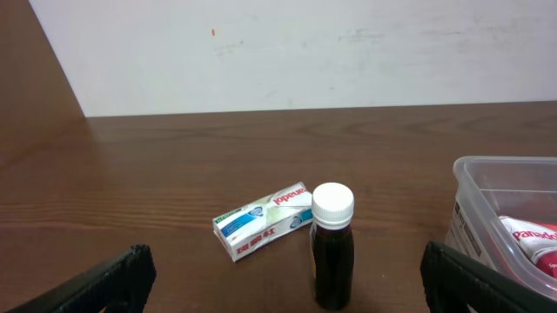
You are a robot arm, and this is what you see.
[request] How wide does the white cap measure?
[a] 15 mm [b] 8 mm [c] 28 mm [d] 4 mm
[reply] [c]
